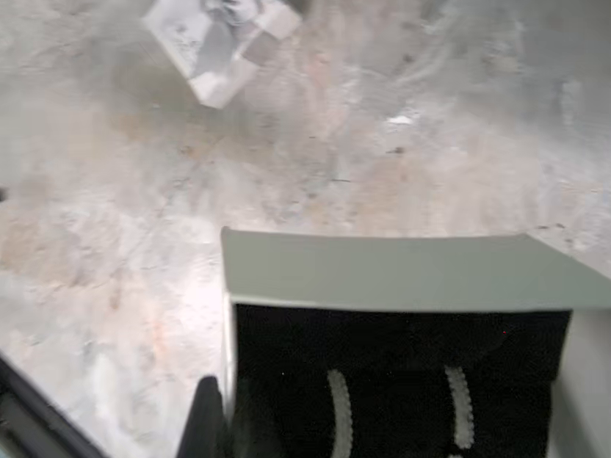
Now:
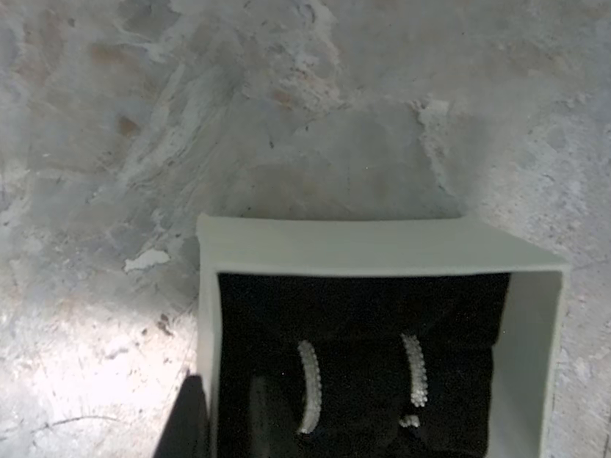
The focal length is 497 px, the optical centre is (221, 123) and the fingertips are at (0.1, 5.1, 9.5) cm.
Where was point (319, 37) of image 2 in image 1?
[513, 37]
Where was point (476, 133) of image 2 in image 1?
[595, 103]
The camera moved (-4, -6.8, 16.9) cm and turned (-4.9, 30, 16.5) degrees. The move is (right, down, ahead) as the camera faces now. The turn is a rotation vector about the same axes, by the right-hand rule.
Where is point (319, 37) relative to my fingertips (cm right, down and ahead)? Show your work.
In image 1: (513, 37)
Lens distortion: small
With the camera's turn undone = (513, 37) rotated by (4.9, -30, -16.5) degrees = (194, -30)
Parallax in x = 194 - 319 = -125 px
Pixels from centre = 194 - 221 = -27 px
Depth = (focal length * move right - pixels from centre * move ahead) / parallax = (497 * (-4) - (-27) * 16.9) / (-125) = (-1988 - (-456.3)) / (-125) = -1531.7 / (-125) = 12.3 cm
Right of the camera = (x - centre x) * depth / focal length = (319 - 221) * 12.3 / 497 = 2.4 cm
Down from the camera = (y - centre y) * depth / focal length = (37 - 123) * 12.3 / 497 = -2.1 cm
Offset = (right, down, depth) - fingertips = (2.4, -2.1, 12.3) - (0.1, 5.1, 9.5) = (2.3, -7.2, 2.8) cm
Between the fingers? no
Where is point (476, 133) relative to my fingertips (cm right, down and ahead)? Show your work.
In image 1: (595, 103)
Lens distortion: small
With the camera's turn undone = (595, 103) rotated by (4.9, -30, -16.5) degrees = (265, 15)
Parallax in x = 265 - 476 = -211 px
Pixels from centre = 265 - 221 = 44 px
Depth = (focal length * move right - pixels from centre * move ahead) / parallax = (497 * (-4) - 44 * 16.9) / (-211) = (-1988 - 743.6) / (-211) = -2731.6 / (-211) = 12.9 cm
Right of the camera = (x - centre x) * depth / focal length = (476 - 221) * 12.9 / 497 = 6.6 cm
Down from the camera = (y - centre y) * depth / focal length = (133 - 123) * 12.9 / 497 = 0.3 cm
Offset = (right, down, depth) - fingertips = (6.6, 0.3, 12.9) - (0.1, 5.1, 9.5) = (6.5, -4.8, 3.4) cm
Between the fingers? no
